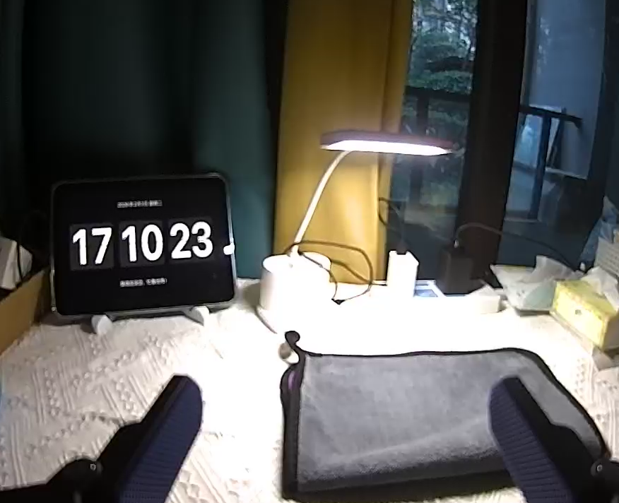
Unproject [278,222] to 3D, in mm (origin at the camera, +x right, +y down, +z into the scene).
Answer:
(-44, -42, 624)

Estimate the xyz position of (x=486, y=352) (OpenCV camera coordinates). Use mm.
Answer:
(216, 123, 489)

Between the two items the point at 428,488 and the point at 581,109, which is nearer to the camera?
the point at 428,488

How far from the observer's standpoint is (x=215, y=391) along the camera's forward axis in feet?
1.356

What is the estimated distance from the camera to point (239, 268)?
0.659 m

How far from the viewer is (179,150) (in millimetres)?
587

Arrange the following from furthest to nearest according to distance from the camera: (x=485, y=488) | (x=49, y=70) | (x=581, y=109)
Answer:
(x=581, y=109) > (x=49, y=70) > (x=485, y=488)

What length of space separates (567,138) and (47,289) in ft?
8.786

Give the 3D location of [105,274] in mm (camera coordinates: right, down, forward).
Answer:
(-265, 27, 517)

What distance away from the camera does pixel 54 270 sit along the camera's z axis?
489 millimetres

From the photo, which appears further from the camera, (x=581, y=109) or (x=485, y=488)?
(x=581, y=109)

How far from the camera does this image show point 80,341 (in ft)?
1.539

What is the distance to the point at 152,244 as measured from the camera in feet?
1.799

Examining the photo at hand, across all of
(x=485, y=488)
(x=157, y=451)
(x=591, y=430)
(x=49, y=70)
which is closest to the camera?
(x=157, y=451)

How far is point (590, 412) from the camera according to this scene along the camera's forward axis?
0.376 m

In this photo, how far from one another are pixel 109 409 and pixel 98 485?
349 mm

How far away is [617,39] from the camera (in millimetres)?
1745

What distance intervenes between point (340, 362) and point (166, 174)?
1.176 ft

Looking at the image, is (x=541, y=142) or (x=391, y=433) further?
(x=541, y=142)

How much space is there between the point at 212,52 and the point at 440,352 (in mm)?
480

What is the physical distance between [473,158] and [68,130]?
0.668m

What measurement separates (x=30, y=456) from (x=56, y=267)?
0.884ft

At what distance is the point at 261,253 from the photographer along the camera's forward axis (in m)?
0.653
